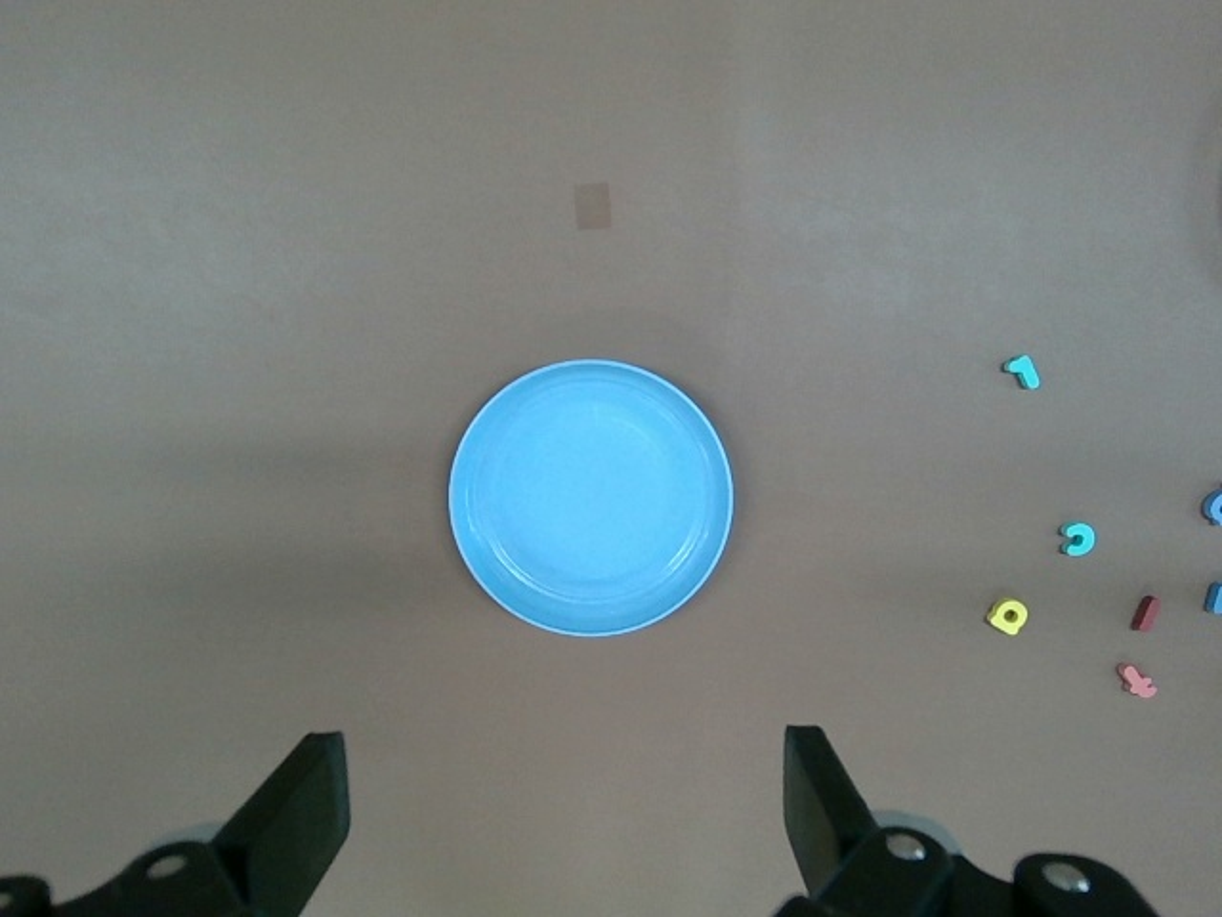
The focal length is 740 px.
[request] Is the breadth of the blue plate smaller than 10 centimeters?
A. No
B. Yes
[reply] A
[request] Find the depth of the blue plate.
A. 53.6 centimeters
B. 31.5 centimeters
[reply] A
